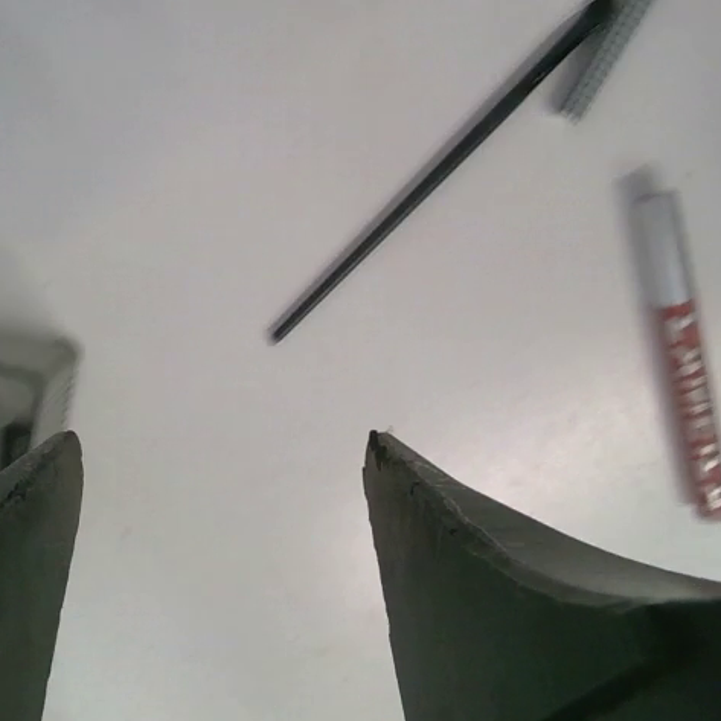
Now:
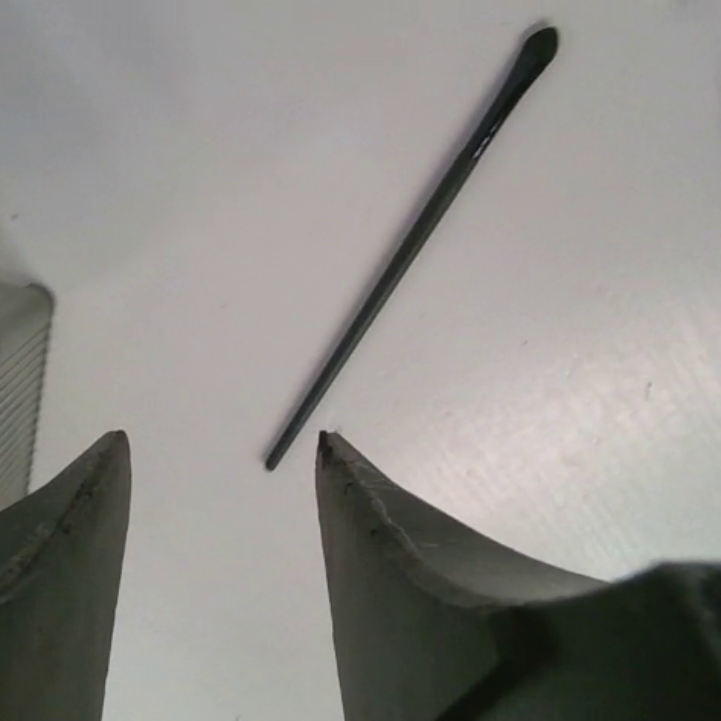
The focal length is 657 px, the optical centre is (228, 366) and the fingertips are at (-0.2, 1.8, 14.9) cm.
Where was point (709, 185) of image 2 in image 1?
[606, 260]
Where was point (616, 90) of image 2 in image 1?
[531, 185]
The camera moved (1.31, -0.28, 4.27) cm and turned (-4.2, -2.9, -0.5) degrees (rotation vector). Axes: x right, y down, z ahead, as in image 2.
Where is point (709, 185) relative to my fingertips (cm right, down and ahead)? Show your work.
Match in image 1: (606, 260)
Lens distortion: small
Without the rotation = (606, 260) rotated by (4.2, 2.9, 0.5) degrees = (659, 209)
Parallax in x = 659 - 709 = -50 px
Pixels from centre = 659 - 228 = 431 px
Depth = (focal length × move right - pixels from centre × move ahead) / parallax = (657 × 1.31 - 431 × 4.27) / (-50) = (860.67 - 1840.37) / (-50) = -979.7 / (-50) = 19.6 cm
Right of the camera ≈ 14.5 cm
Down from the camera ≈ -5.5 cm
From the fingertips = (right, down, depth) - fingertips = (14.5, -5.5, 19.6) - (-0.2, 1.8, 14.9) = (14.7, -7.3, 4.7) cm
Between the fingers? no
